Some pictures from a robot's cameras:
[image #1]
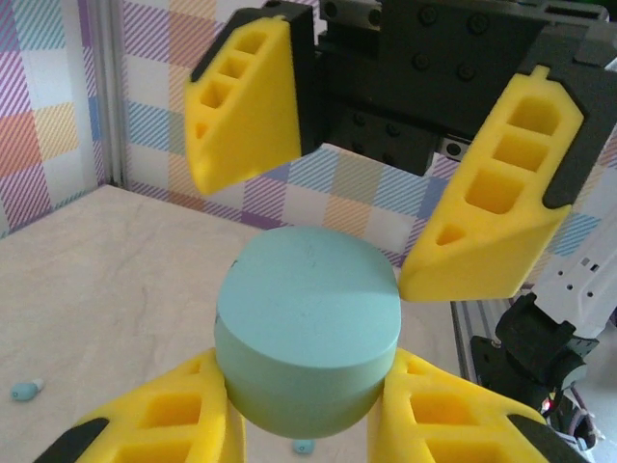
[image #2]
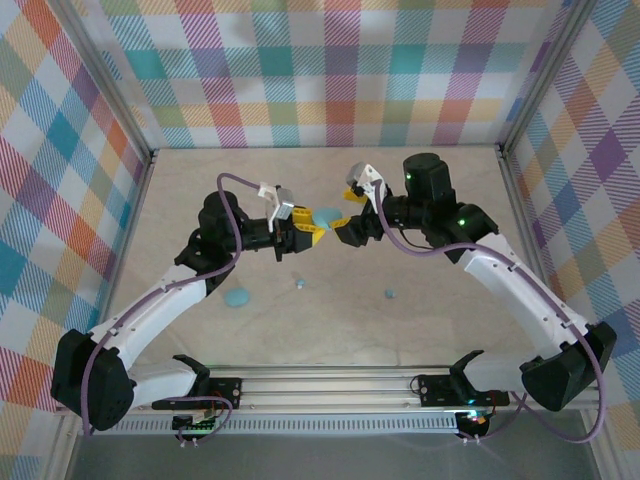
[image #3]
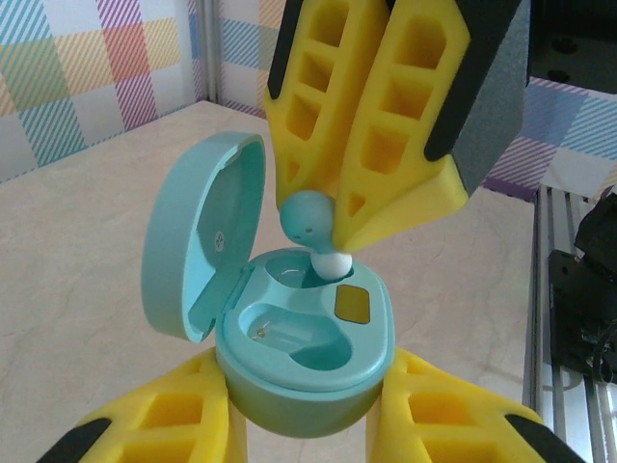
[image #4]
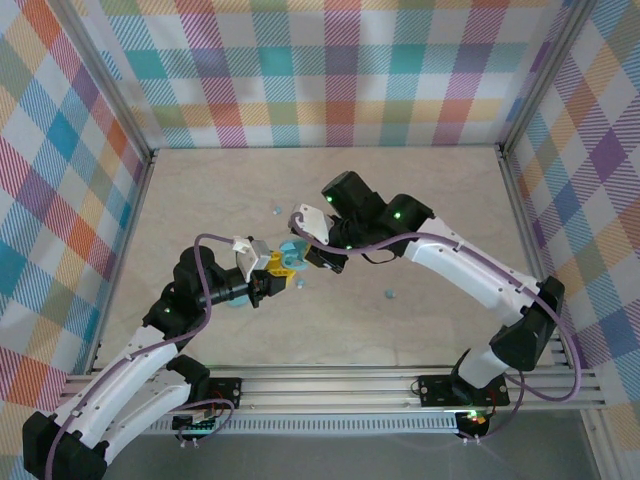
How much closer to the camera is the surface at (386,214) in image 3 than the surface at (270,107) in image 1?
1.5 inches

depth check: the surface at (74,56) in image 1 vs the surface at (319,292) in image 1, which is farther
The surface at (74,56) in image 1

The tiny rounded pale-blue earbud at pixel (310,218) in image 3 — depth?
Approx. 3.8 inches

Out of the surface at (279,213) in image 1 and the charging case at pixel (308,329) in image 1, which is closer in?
The charging case at pixel (308,329) in image 1

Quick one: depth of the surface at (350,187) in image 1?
Approx. 29.2 inches

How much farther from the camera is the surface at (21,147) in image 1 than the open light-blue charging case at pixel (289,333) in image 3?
20.3 inches

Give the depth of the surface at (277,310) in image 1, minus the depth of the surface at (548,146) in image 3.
-22.9 inches

